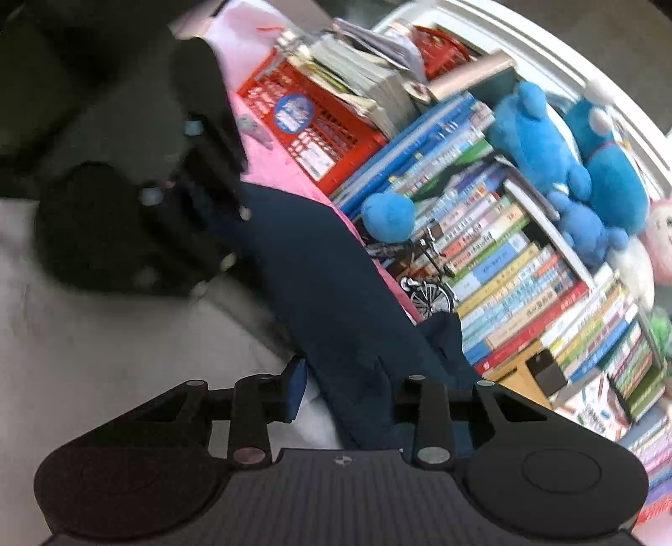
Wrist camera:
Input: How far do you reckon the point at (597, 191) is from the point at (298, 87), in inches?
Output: 21.1 inches.
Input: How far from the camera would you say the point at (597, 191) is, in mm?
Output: 340 millimetres.
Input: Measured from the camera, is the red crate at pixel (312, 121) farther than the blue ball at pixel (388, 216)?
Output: Yes.
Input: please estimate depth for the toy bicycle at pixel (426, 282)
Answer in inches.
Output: 17.5 inches.
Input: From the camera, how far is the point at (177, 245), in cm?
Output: 11.7 centimetres.
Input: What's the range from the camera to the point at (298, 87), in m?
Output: 0.494 metres.
